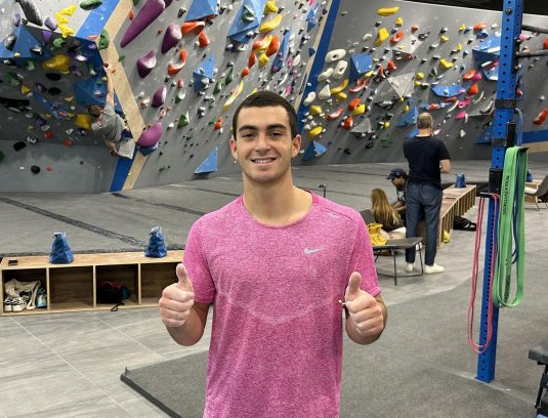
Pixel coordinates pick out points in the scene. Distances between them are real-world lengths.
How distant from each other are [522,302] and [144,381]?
3362 mm

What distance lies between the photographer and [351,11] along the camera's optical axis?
41.2 ft

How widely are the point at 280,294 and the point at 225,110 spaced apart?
963 cm

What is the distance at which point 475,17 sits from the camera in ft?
48.0

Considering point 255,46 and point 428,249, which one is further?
point 255,46

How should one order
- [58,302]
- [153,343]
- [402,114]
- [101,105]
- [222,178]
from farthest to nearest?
[402,114]
[222,178]
[101,105]
[58,302]
[153,343]

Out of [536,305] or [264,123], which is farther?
[536,305]

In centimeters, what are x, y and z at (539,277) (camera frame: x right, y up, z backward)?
(262, -67, -628)

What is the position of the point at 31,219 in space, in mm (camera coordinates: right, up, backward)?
(-2646, -117, -6883)

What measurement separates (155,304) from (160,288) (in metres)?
0.19

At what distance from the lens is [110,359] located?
158 inches

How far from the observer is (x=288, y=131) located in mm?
1510

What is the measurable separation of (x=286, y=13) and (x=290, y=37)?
67cm

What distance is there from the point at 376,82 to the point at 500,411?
1159 centimetres

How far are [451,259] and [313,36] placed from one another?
6.62 m

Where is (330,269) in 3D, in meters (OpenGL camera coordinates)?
(0.13, -0.14, -1.46)

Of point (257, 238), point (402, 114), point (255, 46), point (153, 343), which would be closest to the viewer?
point (257, 238)

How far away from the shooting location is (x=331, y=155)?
1545 centimetres

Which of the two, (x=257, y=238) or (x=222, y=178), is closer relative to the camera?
(x=257, y=238)

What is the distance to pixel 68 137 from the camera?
8903 mm

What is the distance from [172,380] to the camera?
11.8 feet

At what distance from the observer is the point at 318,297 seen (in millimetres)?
1447

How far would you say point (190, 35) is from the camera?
864 cm
